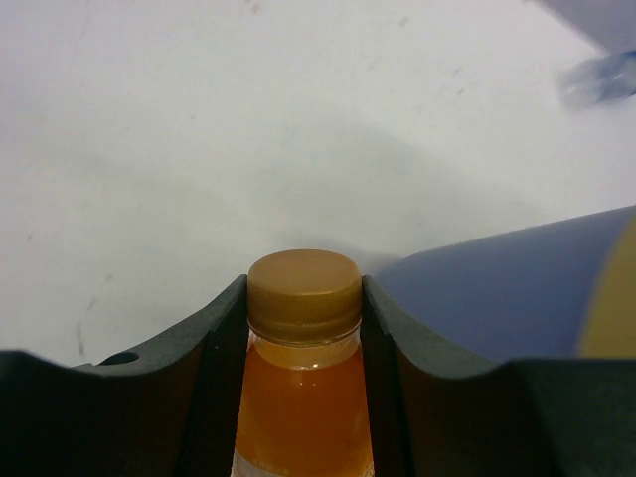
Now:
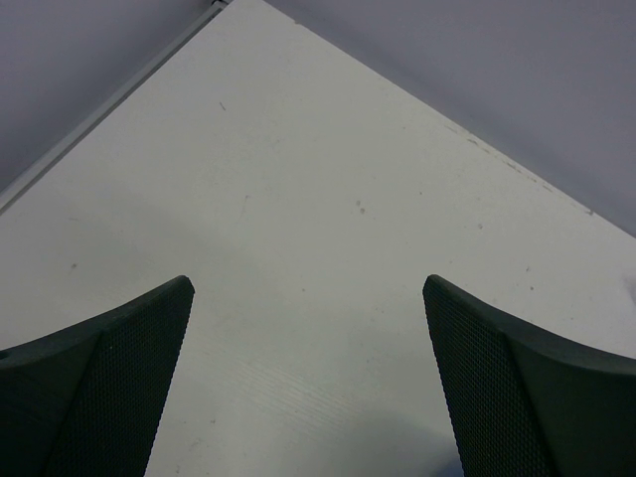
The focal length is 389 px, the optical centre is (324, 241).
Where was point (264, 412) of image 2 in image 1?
[170, 262]
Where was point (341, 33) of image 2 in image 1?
out of view
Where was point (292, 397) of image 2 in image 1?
[200, 241]
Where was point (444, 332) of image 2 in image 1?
on the gripper
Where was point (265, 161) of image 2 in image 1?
out of view
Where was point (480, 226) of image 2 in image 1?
[405, 24]
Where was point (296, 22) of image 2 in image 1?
out of view
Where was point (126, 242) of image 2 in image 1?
out of view
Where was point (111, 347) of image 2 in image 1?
on the gripper
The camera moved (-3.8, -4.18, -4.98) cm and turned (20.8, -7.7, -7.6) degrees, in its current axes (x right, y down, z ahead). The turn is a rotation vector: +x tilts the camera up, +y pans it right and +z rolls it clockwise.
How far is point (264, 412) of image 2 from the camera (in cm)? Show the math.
Same point in image 1: (170, 262)
Lens distortion: small
With the camera's turn undone = (170, 262) rotated by (-20.8, 7.7, 7.6) degrees = (207, 390)
Disparity in x = 207 − 264 = -57 px
Pixels from centre = 207 − 324 = -117 px
Depth = (focal length × move right − pixels from centre × move ahead) / disparity = (389 × (-3.8) − (-117) × (-4.98)) / (-57) = (-1478.2 − 582.66) / (-57) = -2060.86 / (-57) = 36.2 cm
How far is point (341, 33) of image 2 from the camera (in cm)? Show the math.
Same point in image 1: out of view, so can't triangulate
Depth by eye ≈ 60.8 cm
